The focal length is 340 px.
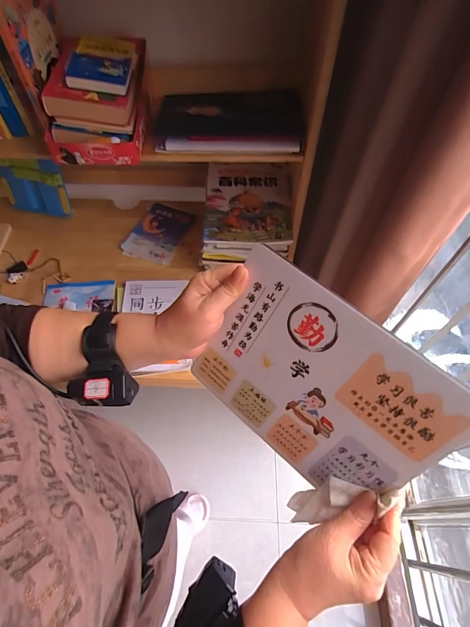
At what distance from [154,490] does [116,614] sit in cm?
12.7

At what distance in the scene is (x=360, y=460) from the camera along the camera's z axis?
0.32 metres

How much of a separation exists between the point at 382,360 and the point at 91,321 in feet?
0.96

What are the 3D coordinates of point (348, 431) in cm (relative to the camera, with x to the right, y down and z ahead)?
(10.5, 11.1, 32.3)

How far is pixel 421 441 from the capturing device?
290 millimetres

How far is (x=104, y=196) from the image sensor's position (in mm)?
1072

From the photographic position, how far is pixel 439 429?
0.917 feet

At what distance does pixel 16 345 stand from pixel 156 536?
0.26m

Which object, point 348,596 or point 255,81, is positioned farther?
point 255,81

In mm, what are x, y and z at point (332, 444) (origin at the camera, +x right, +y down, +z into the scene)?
(94, 128, 336)

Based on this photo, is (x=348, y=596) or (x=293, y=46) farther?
(x=293, y=46)

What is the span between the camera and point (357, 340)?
0.29 meters

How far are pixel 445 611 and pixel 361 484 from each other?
3.560ft

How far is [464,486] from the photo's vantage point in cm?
110.9

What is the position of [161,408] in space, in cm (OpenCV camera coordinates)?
(-30.6, 39.6, 140.2)

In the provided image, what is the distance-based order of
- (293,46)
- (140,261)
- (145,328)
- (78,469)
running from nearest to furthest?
(78,469)
(145,328)
(293,46)
(140,261)

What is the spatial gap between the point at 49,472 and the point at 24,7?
2.462ft

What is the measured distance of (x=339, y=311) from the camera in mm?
296

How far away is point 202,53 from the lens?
30.05 inches

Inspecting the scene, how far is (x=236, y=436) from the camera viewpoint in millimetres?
1346

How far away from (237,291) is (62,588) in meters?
0.25

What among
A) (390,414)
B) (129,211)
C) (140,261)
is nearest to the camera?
(390,414)

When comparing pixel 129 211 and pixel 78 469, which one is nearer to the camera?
pixel 78 469
